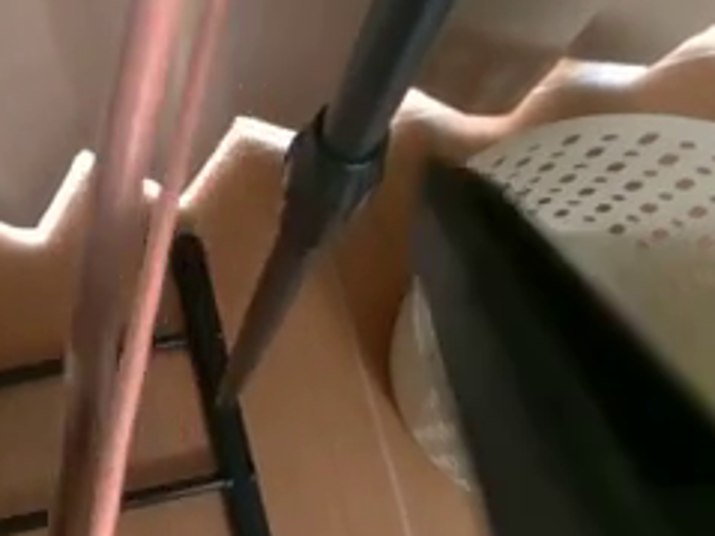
Query: How far off is the spot at (378, 420) from whoever took this picture?
Result: Roughly 121 centimetres.
Query: Please report the distance between the lens and the spot at (216, 232).
Result: Roughly 123 centimetres.
Query: At what distance from the camera does the spot at (198, 202) appear?
Result: Roughly 122 centimetres.
Query: Is the spot at (154, 498) more distant from the camera than 200 centimetres?
Result: No.
Query: What's the camera depth reading for the spot at (321, 309)?
Result: Roughly 123 centimetres.
